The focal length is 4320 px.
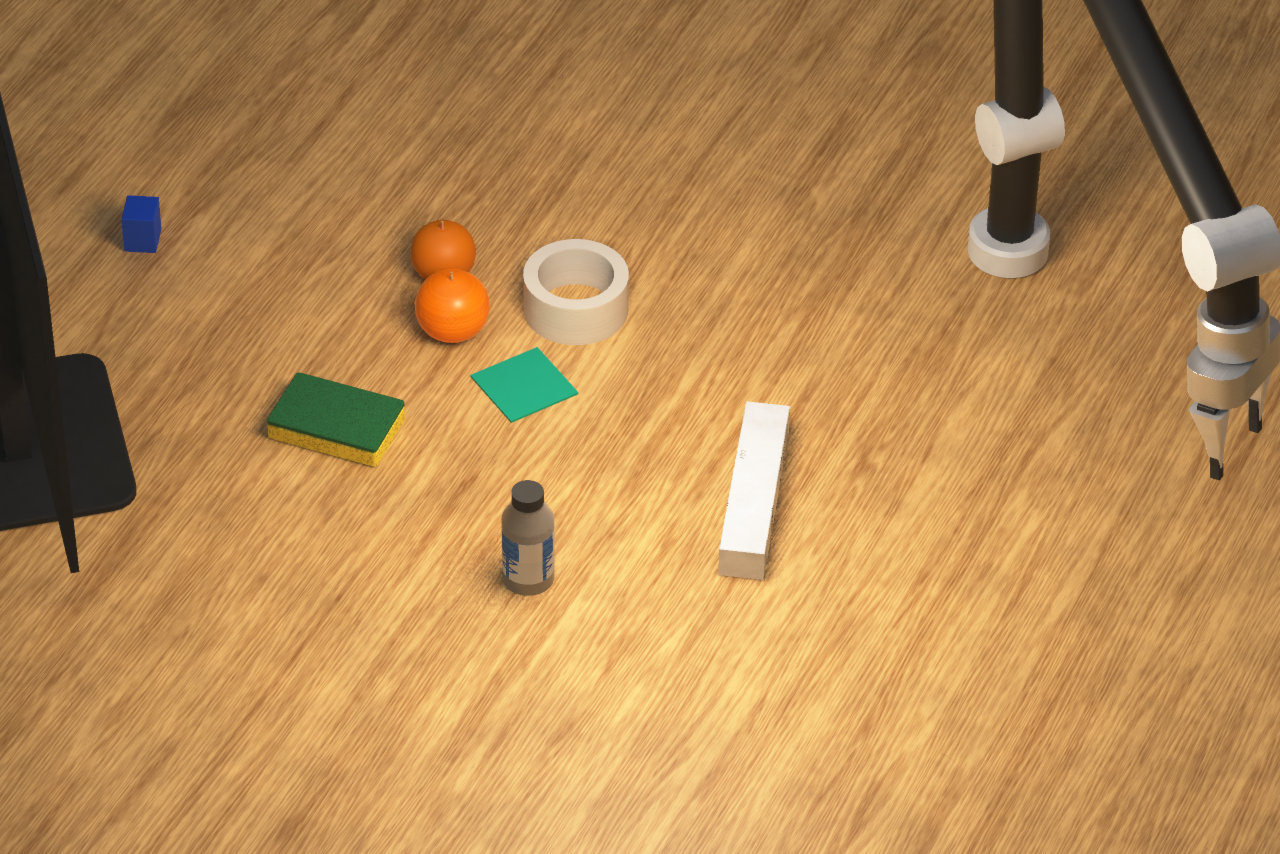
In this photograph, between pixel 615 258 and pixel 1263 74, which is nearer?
pixel 615 258

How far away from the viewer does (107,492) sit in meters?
4.116

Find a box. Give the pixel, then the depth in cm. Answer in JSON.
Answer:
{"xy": [754, 491], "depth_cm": 409.0}

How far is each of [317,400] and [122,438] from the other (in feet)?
0.627

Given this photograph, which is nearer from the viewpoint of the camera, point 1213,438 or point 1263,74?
point 1213,438

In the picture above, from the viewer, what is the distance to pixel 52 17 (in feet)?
15.264

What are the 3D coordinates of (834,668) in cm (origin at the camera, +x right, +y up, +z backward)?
(17.9, -22.2, -397.6)

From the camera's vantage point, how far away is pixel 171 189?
4451mm

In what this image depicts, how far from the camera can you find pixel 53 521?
4.098 meters

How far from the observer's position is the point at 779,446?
413.5 centimetres

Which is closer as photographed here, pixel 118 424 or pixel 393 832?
pixel 393 832

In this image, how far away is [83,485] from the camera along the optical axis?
13.524 feet

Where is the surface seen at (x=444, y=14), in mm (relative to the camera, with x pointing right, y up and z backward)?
(-211, 445, -4665)

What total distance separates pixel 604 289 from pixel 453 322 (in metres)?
0.180

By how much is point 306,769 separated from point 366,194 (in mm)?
790

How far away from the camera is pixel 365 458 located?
4153mm

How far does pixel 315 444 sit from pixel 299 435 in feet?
0.058

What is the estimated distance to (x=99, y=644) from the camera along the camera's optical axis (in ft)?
13.078
